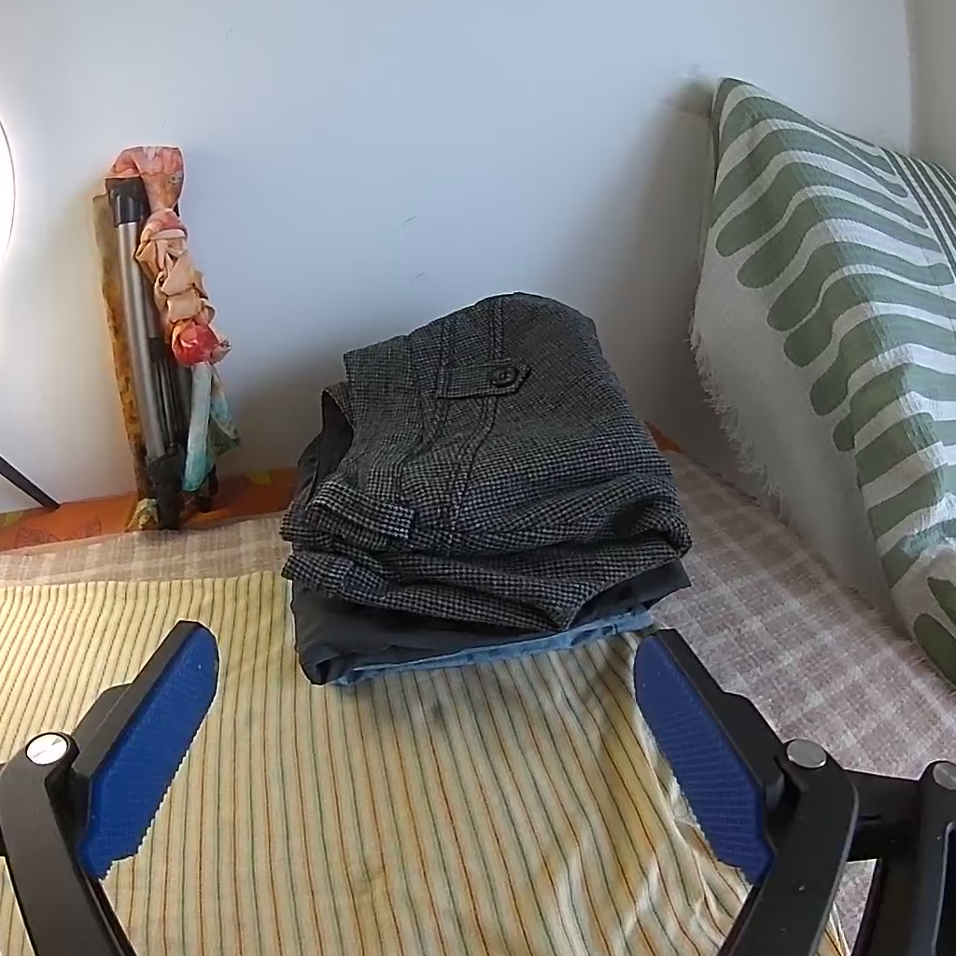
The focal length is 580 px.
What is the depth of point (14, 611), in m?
0.360
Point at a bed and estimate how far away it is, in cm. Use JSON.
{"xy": [380, 876], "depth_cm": 21.5}
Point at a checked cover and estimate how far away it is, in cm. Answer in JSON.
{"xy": [792, 633], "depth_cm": 33.2}
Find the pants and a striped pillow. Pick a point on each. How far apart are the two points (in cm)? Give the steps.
Pants: at (484, 456), depth ~ 30.4 cm
Striped pillow: at (885, 334), depth ~ 35.0 cm
Difference in the image plane ~ 36.9 cm
Depth difference = 35.0 - 30.4 = 4.6 cm
Total distance = sqrt(difference in the image plane**2 + depth difference**2) = sqrt(36.9**2 + 4.6**2) = 37.2 cm
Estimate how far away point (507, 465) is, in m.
0.295
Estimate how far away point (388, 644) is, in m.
0.284
